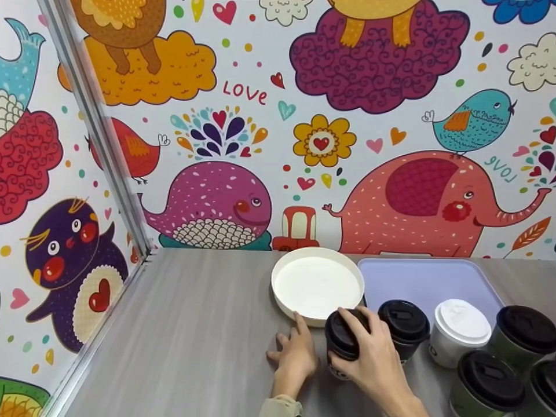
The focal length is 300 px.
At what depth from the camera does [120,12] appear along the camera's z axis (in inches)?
22.71

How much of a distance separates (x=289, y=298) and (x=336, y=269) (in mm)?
147

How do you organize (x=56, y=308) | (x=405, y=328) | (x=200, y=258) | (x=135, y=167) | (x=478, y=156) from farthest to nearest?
(x=200, y=258)
(x=135, y=167)
(x=478, y=156)
(x=56, y=308)
(x=405, y=328)

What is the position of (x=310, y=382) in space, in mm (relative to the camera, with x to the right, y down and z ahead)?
(61, 334, 589)

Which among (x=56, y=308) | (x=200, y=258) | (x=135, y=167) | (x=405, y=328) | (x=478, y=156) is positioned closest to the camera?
(x=405, y=328)

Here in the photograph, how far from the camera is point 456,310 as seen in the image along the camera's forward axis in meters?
0.577

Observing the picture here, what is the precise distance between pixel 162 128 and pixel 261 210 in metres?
0.326

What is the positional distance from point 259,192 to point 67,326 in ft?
1.764

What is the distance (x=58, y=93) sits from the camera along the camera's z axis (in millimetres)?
601

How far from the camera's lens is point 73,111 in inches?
25.44

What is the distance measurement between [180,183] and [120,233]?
23.2 centimetres

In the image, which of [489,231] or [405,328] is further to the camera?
[489,231]

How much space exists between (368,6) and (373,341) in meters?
0.574

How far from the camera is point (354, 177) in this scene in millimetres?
744

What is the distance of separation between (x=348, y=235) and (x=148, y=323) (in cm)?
55.6

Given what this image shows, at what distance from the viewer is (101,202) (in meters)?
0.750

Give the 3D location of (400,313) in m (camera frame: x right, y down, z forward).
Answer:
(0.223, 0.190, 0.566)

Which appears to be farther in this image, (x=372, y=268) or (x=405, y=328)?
(x=372, y=268)

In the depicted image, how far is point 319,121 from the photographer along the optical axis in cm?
67.5

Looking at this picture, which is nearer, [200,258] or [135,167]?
[135,167]

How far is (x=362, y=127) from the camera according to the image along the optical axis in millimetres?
675

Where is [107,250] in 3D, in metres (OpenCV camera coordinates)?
(-0.452, 0.110, 0.780)

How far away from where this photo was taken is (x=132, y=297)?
0.772 m
